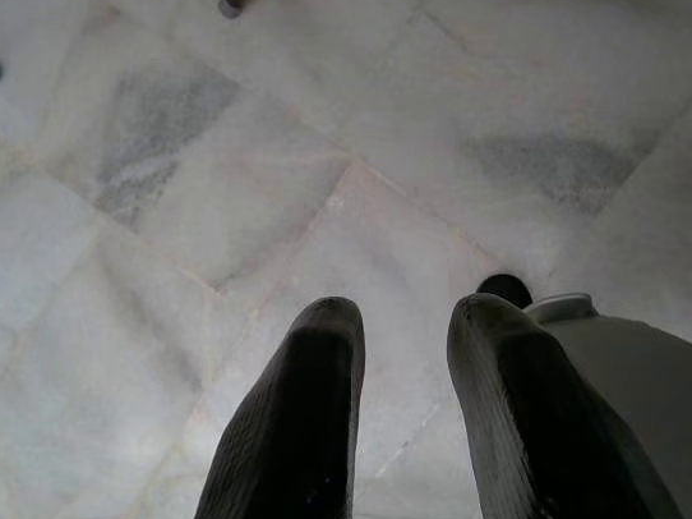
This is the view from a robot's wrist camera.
Input: From where this photo was taken, how far away is the spot at (259, 134) in centimeters? Just the number.
Output: 68.7
Input: From where this photo was taken, how far away is the spot at (524, 86) in centimeters? Just the number.
Output: 61.6
Input: From where this photo was taken, how far away is the spot at (52, 82) in centimeters? Just the number.
Output: 76.6
Input: From where this photo was taken, how far away is the spot at (50, 349) in centimeters? Just the number.
Output: 76.6
Input: From where this photo was taken, how far away is the spot at (14, 286) in centimeters? Just the number.
Output: 78.1
Input: From where this photo was taken, how far away is the spot at (18, 18) in centimeters? Just the number.
Output: 78.7
Input: Find out if the spot at (497, 249) is farther than 90 cm from the camera
(Y/N)
Output: N
